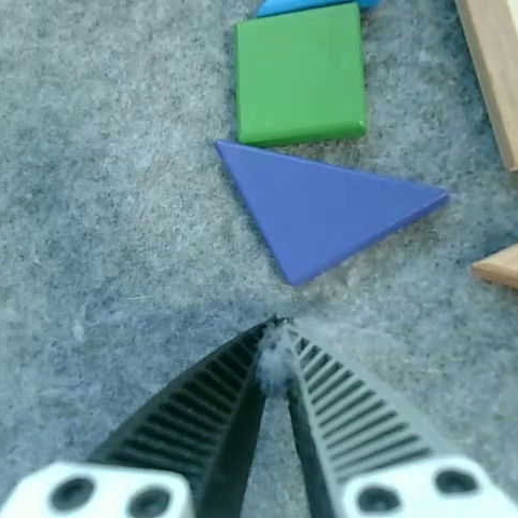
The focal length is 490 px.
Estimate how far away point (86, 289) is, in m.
0.147
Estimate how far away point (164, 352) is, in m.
0.141
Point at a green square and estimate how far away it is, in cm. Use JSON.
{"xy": [299, 59], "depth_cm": 13.1}
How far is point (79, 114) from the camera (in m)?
0.153
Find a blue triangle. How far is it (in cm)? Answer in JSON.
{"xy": [318, 213], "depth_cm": 12.7}
